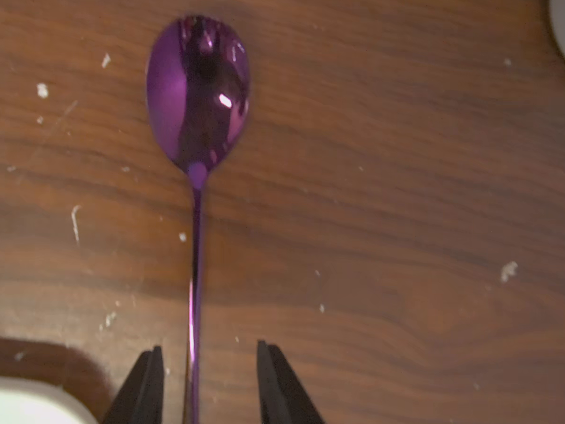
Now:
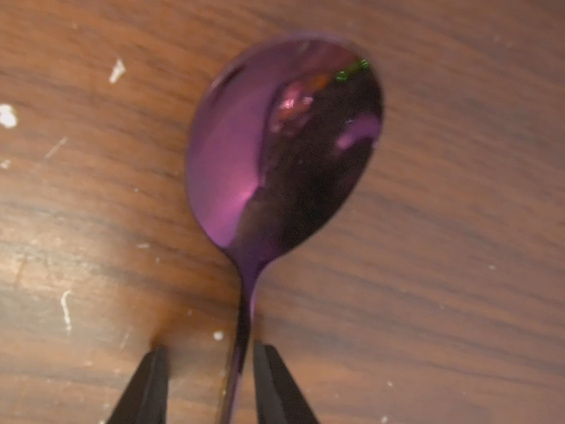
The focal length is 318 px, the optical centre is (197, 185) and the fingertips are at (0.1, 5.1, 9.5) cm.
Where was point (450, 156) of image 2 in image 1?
[309, 94]
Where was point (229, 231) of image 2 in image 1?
[175, 146]
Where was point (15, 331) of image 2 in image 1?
[40, 244]
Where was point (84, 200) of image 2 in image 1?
[88, 140]
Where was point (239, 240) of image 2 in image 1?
[183, 153]
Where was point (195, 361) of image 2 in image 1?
[169, 261]
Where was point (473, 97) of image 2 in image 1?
[312, 58]
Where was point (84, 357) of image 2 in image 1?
[88, 265]
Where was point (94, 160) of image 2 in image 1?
[94, 113]
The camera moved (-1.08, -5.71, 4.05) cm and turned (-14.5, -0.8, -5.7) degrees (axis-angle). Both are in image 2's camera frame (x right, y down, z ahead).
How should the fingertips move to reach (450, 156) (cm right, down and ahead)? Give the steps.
In image 1: (309, 94)
Lens distortion: small
With the camera's turn undone = (309, 94) rotated by (14.5, 0.8, 5.7) degrees = (341, 11)
Shift in y = 11 - 156 = -145 px
Pixels from centre = 11 - 185 = -174 px
Depth = (focal length * move down - pixels from centre * move ahead) / shift = (318 * (-5.71) - (-174) * 4.05) / (-145) = (-1815.78 - (-704.7)) / (-145) = -1111.08 / (-145) = 7.7 cm
Right of the camera = (x - centre x) * depth / focal length = (450 - 197) * 7.7 / 318 = 6.1 cm
Down from the camera = (y - centre y) * depth / focal length = (156 - 185) * 7.7 / 318 = -0.7 cm
Offset = (right, down, depth) - fingertips = (6.1, -0.7, 7.7) - (0.1, 5.1, 9.5) = (6.0, -5.8, -1.8) cm
Between the fingers? no
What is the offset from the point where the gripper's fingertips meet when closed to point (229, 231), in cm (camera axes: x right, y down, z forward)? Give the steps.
In image 1: (175, 146)
Lens distortion: small
With the camera's turn undone = (175, 146) rotated by (14.5, 0.8, 5.7) degrees = (187, 58)
Shift in y = 58 - 231 = -173 px
Pixels from centre = 58 - 185 = -127 px
Depth = (focal length * move down - pixels from centre * move ahead) / shift = (318 * (-5.71) - (-127) * 4.05) / (-173) = (-1815.78 - (-514.35)) / (-173) = -1301.43 / (-173) = 7.5 cm
Right of the camera = (x - centre x) * depth / focal length = (229 - 197) * 7.5 / 318 = 0.8 cm
Down from the camera = (y - centre y) * depth / focal length = (231 - 185) * 7.5 / 318 = 1.1 cm
Offset = (right, down, depth) - fingertips = (0.8, 1.1, 7.5) - (0.1, 5.1, 9.5) = (0.7, -4.0, -2.0) cm
Between the fingers? no
